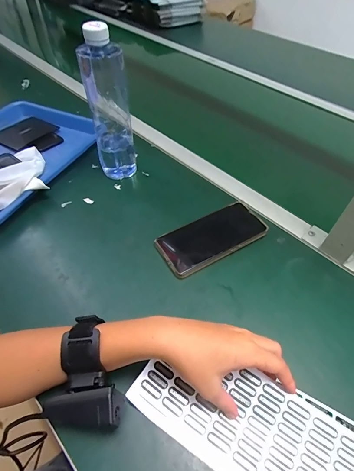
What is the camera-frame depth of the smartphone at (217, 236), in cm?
42.7
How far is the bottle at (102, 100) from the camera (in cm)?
44.8
